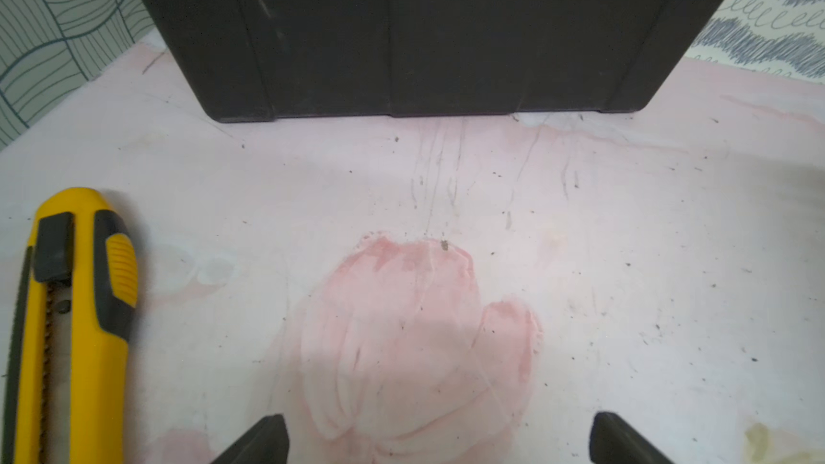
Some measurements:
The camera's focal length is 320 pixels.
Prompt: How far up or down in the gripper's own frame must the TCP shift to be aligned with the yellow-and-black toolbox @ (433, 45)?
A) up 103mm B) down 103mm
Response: A

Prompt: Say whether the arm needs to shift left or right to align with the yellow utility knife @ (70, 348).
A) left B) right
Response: A

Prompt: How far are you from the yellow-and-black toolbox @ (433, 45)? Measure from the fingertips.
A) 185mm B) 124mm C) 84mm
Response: A

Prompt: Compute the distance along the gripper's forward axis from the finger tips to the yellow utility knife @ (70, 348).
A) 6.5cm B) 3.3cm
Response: B

